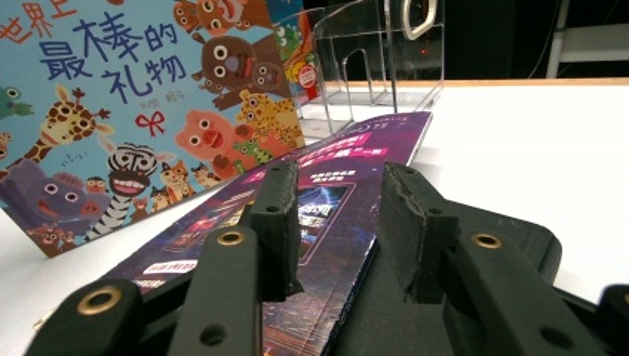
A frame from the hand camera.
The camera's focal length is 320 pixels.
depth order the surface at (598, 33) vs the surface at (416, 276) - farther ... The surface at (598, 33).
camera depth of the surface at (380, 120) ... 11 in.
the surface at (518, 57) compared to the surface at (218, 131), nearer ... The surface at (218, 131).
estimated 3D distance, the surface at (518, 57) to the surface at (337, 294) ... 67 in.
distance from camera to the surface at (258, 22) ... 11 in.
